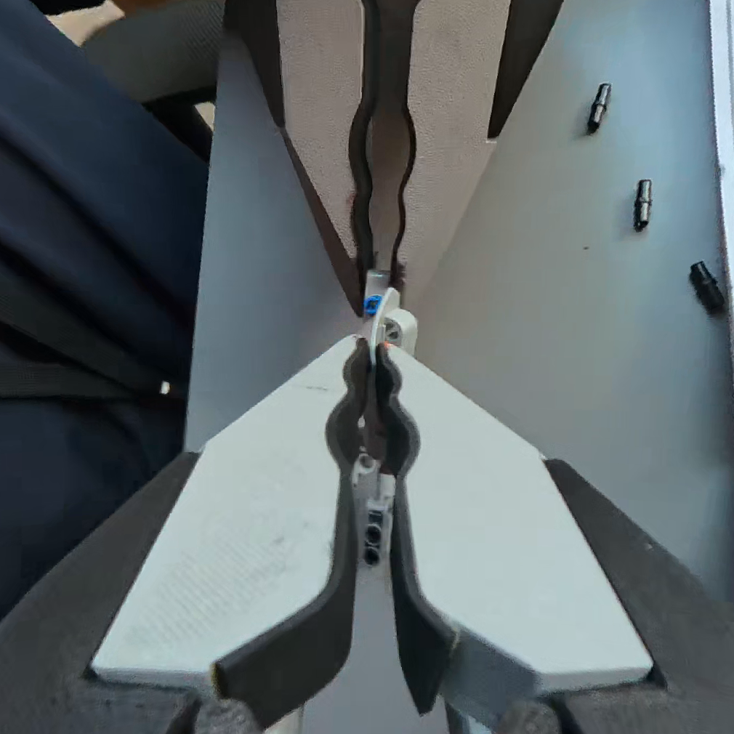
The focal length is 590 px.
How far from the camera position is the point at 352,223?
0.184 meters

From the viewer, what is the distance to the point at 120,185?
304 millimetres

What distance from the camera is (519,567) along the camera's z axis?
0.245ft

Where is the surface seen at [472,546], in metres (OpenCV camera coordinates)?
(0.014, 0.025, 0.078)

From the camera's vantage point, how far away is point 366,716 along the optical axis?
0.213 meters

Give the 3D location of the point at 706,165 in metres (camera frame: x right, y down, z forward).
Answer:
(0.119, -0.070, 0.208)

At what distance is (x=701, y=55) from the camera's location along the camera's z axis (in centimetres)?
21.8

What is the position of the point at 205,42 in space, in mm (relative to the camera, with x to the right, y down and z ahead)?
(-126, -252, 477)

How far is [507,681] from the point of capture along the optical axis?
6.3cm

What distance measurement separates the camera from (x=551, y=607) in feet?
0.228

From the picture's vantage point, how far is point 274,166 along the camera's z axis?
30.5 centimetres

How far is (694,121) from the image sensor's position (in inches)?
8.41
